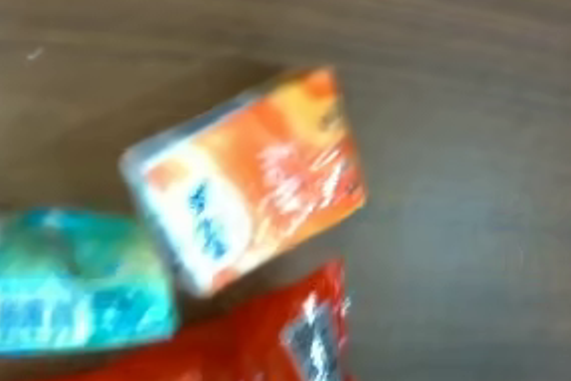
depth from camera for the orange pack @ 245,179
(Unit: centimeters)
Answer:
The camera is 21.4 centimeters from the orange pack @ 245,179.
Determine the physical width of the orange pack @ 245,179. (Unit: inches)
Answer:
About 2.0 inches.
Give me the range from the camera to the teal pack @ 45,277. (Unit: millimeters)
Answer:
Roughly 183 millimeters.
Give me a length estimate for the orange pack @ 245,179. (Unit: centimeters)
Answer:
Approximately 7.4 centimeters.
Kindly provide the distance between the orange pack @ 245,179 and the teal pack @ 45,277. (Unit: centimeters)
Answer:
~7.3 centimeters
